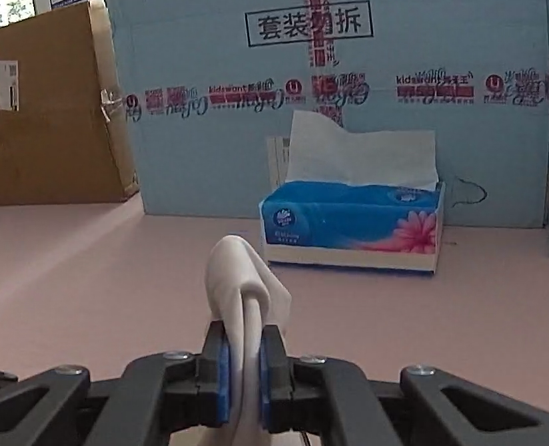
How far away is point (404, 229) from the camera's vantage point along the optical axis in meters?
0.40

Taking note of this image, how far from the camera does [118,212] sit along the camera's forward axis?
2.126 feet

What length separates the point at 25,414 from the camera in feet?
0.24

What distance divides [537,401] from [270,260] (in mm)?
271

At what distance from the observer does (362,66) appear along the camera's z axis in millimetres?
463

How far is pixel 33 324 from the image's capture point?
406 mm

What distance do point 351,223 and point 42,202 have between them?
52.8 centimetres

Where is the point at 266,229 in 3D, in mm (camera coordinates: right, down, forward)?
(-7, 6, 447)

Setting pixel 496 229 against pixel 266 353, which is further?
pixel 496 229

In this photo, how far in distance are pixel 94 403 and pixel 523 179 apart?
1.533ft

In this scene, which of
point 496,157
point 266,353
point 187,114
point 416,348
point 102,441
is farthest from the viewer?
point 187,114

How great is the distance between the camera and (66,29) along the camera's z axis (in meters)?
0.58

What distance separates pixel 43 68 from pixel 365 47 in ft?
1.46

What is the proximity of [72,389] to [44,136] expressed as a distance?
67.3cm

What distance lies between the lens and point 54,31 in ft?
1.93

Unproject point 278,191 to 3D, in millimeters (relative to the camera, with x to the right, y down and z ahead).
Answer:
(4, -29, 456)

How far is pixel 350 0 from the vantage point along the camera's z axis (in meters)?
0.44

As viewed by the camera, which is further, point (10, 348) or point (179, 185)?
point (179, 185)

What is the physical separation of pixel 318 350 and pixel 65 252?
348 mm

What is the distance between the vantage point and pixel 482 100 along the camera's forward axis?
17.01 inches

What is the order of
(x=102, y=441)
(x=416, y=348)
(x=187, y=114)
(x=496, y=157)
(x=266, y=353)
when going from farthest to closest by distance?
(x=187, y=114) > (x=496, y=157) > (x=416, y=348) > (x=266, y=353) > (x=102, y=441)

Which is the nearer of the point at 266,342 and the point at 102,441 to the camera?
the point at 102,441

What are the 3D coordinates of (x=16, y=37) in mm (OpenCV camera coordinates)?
(-367, -267, 603)
